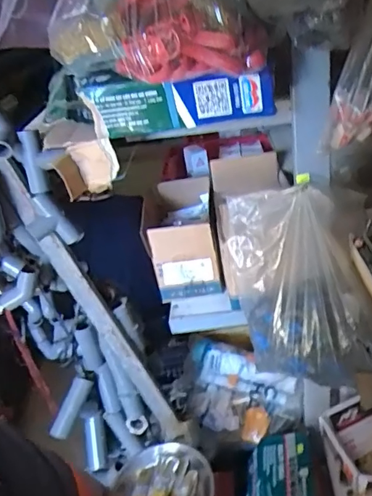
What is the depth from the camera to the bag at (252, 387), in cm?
119.5
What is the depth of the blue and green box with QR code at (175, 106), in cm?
64.2
